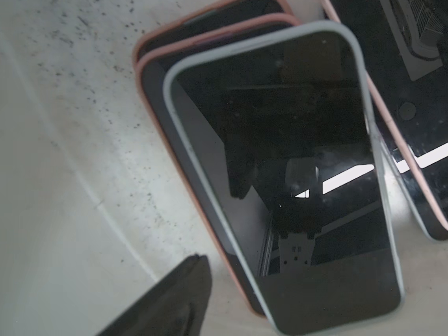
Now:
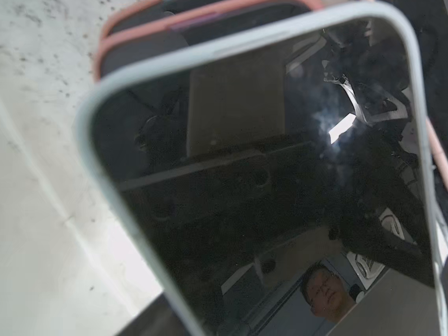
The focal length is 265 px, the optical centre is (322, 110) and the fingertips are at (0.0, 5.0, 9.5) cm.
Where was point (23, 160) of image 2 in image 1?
[62, 156]
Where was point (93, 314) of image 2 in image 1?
[125, 281]
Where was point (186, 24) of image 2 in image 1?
[207, 41]
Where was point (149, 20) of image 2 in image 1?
[180, 38]
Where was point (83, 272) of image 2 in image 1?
[115, 246]
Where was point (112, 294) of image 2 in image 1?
[139, 265]
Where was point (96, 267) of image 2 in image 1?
[124, 243]
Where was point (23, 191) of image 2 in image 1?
[64, 181]
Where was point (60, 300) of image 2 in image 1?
[101, 268]
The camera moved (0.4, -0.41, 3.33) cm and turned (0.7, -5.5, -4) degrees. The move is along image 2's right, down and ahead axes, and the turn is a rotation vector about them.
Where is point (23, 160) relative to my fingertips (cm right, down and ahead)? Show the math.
Match in image 1: (62, 156)
Lens distortion: small
Without the rotation = (62, 156) rotated by (-0.7, 5.5, 4) degrees = (105, 139)
Parallax in x = 105 − 23 = 82 px
Pixels from centre = 105 − 322 = -217 px
Depth = (focal length × move right − pixels from centre × move ahead) ÷ parallax = (265 × 0.4 − (-217) × 3.33) ÷ 82 = (106 − (-722.61)) ÷ 82 = 828.61 ÷ 82 = 10.1 cm
Right of the camera = (x − centre x) × depth ÷ focal length = (23 − 322) × 10.1 ÷ 265 = -11.4 cm
Down from the camera = (y − centre y) × depth ÷ focal length = (160 − 110) × 10.1 ÷ 265 = 1.9 cm
From the fingertips = (right, down, depth) − fingertips = (-11.4, 1.9, 10.1) − (0.0, 5.0, 9.5) = (-11.4, -3.1, 0.6) cm
Between the fingers? no
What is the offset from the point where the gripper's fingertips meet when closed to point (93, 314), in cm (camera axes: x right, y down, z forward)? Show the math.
Match in image 1: (125, 281)
Lens distortion: small
Without the rotation = (125, 281) rotated by (-0.7, 5.5, 4) degrees = (150, 262)
Parallax in x = 150 − 93 = 57 px
Pixels from centre = 150 − 322 = -172 px
Depth = (focal length × move right − pixels from centre × move ahead) ÷ parallax = (265 × 0.4 − (-172) × 3.33) ÷ 57 = (106 − (-572.76)) ÷ 57 = 678.76 ÷ 57 = 11.9 cm
Right of the camera ≈ -10.4 cm
Down from the camera ≈ 8.6 cm
From the fingertips = (right, down, depth) − fingertips = (-10.4, 8.6, 11.9) − (0.0, 5.0, 9.5) = (-10.4, 3.6, 2.4) cm
Between the fingers? no
